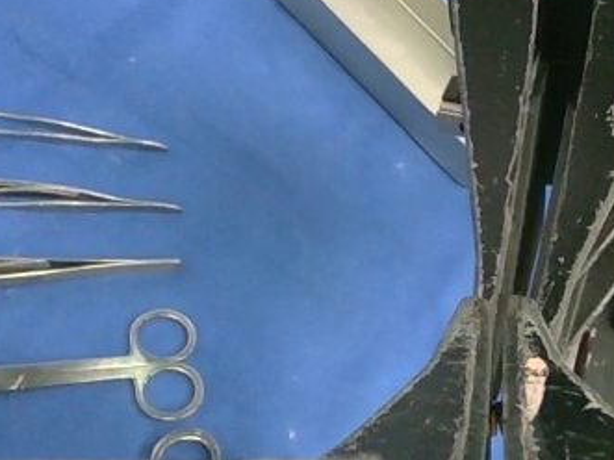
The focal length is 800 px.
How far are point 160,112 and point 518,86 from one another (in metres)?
0.311

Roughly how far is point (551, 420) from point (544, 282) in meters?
0.096

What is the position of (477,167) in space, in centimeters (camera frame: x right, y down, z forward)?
(3.9, -1.4, 18.0)

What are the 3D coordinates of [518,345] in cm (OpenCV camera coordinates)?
(2.9, 1.6, 10.9)

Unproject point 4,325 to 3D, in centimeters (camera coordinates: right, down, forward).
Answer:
(-12.3, 4.0, 38.0)

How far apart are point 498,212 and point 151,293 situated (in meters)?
0.255

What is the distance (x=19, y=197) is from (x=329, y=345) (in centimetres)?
15.8

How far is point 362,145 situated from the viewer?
488 mm

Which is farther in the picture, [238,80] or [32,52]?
[238,80]

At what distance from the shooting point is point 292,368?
40.4cm

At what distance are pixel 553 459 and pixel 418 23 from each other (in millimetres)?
522

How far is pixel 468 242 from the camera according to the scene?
0.476 m

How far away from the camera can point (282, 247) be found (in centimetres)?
43.7

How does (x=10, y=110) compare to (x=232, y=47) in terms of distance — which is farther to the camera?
(x=232, y=47)

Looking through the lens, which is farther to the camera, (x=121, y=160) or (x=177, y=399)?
(x=121, y=160)

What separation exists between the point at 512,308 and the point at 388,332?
30.2cm

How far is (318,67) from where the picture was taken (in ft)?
1.678

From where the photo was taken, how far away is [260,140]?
46.8 centimetres

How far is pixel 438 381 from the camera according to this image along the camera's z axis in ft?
0.326

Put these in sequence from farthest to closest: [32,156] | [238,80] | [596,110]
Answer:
[238,80] > [32,156] > [596,110]

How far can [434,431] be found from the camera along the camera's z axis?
8.4 centimetres

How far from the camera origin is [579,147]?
16.8 cm

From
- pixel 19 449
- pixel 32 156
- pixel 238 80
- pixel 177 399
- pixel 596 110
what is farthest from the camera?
pixel 238 80
